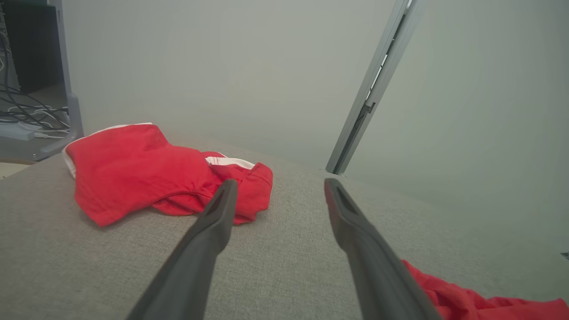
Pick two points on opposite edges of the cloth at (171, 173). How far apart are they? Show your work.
Real size ≈ 21.1 cm
Opposite edges: (72, 175), (272, 172)
Size in the image = √((272 - 72)² + (175 - 172)²) = 200 px
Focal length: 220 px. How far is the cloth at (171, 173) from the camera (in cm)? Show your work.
Distance = focal length × real size / size in the image = 220 × 21.1 / 200 = 23.2 cm
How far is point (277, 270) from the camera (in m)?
0.223
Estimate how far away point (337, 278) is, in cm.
23.3
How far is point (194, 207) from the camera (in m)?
0.249
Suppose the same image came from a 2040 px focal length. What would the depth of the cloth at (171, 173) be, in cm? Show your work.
Distance = focal length × real size / size in the image = 2040 × 21.1 / 200 = 215.2 cm
